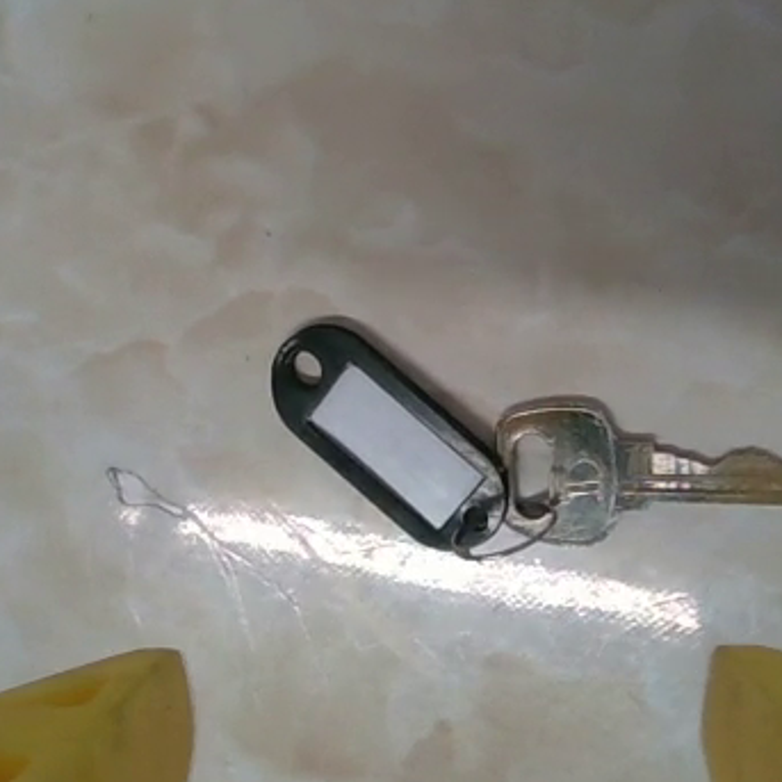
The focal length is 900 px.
keys in view:
YES
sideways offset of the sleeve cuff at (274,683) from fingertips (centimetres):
Not found
